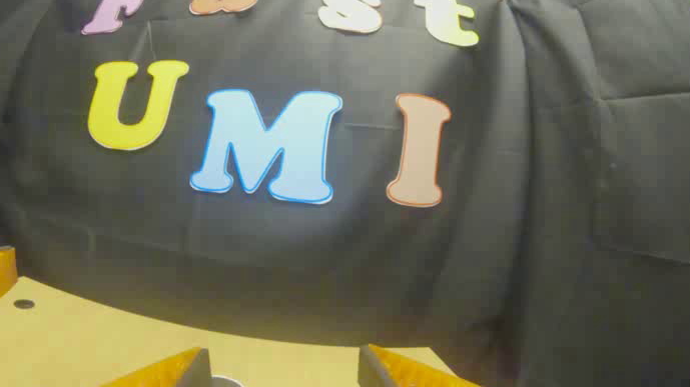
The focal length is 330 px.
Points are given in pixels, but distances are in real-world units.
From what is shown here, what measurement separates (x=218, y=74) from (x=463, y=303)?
94.5cm

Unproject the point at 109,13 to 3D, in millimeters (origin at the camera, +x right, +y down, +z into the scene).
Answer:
(-741, -712, 692)

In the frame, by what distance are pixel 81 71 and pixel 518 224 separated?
1.38 meters

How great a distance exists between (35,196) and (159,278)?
1.695ft

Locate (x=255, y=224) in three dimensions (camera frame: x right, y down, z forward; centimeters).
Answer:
(-20.5, 8.2, 72.2)

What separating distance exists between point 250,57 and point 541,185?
2.842 feet

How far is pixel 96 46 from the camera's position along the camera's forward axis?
687 mm

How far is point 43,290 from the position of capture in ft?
1.63

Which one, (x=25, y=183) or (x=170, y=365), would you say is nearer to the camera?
(x=170, y=365)

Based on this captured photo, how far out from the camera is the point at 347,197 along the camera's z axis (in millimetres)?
744

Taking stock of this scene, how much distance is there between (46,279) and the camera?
613mm

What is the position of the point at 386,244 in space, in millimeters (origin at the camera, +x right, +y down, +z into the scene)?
(100, 136, 755)

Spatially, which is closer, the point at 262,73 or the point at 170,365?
the point at 170,365

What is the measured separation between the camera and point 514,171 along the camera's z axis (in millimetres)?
797

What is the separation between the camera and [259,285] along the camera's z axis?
713 mm

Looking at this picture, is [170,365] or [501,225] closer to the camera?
[170,365]

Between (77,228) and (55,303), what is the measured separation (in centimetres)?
27.0

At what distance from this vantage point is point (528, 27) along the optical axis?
82.3cm

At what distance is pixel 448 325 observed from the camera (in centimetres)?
77.0

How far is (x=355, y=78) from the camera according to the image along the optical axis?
78.8 centimetres

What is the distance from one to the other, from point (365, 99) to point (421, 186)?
0.918 ft
